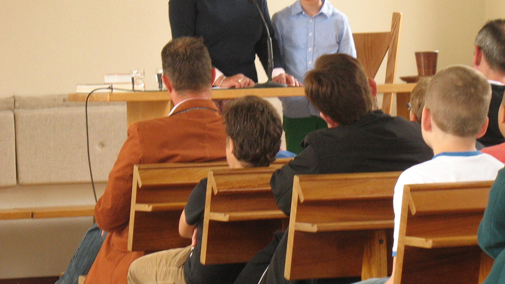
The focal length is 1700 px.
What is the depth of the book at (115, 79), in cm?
806.5
